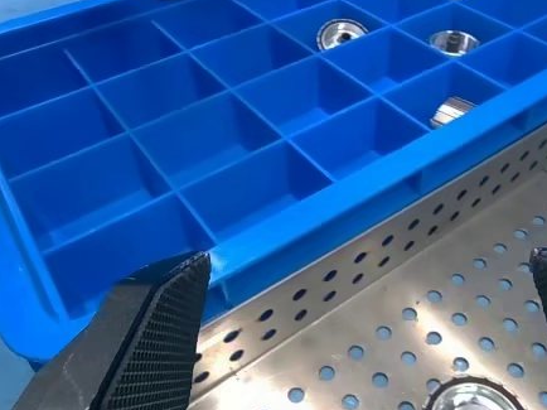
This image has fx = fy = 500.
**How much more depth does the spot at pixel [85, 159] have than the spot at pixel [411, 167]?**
Approximately 1.6 inches.

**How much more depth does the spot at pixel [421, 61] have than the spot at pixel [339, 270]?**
Approximately 3.7 inches.

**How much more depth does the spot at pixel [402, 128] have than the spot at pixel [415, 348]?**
Approximately 1.9 inches.

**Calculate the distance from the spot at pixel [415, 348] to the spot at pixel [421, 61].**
Approximately 7.0 inches.

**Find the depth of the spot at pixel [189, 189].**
Approximately 8.9 inches.

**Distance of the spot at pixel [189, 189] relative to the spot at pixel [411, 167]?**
Approximately 3.8 inches.

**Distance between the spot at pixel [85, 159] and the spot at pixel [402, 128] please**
Approximately 6.3 inches.

